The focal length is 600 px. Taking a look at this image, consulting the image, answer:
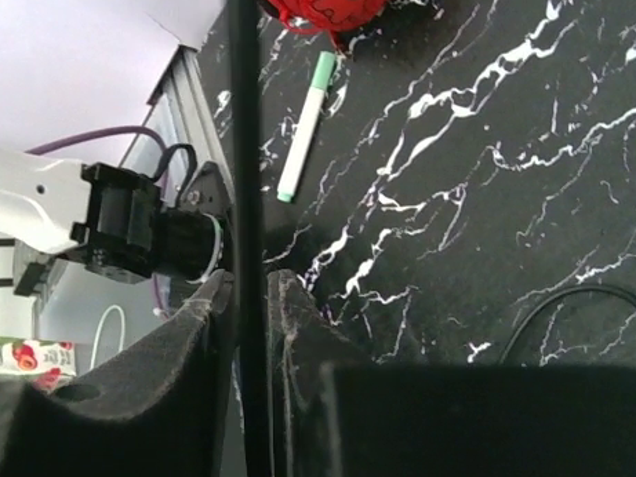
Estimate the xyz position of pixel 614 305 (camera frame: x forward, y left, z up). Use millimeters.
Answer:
(272, -130, -29)

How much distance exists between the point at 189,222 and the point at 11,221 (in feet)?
0.490

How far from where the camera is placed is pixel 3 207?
398 mm

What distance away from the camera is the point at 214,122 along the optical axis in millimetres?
619

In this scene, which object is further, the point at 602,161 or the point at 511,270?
the point at 511,270

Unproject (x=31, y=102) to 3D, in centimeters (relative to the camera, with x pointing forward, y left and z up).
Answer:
(71.0, 35.6, 16.8)

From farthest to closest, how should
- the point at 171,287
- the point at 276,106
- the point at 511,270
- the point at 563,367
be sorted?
1. the point at 171,287
2. the point at 276,106
3. the point at 511,270
4. the point at 563,367

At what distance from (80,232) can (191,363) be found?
37.7 centimetres

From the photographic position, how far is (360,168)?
0.423 m

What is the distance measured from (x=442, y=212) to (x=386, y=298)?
64mm

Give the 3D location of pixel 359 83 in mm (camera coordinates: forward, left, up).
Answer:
(445, -30, 116)

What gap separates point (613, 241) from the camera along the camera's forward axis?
27.8 cm

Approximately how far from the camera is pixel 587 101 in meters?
0.301

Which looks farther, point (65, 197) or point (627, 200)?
point (65, 197)

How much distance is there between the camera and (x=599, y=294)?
0.278 metres

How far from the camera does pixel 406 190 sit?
385mm

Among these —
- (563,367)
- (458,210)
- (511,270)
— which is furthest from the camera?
(458,210)

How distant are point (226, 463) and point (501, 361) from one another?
254mm

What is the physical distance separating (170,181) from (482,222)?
0.433 metres

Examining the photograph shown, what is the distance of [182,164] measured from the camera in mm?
655

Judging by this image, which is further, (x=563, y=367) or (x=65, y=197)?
(x=65, y=197)

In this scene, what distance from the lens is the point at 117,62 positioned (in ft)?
2.316

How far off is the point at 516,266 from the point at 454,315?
0.045m
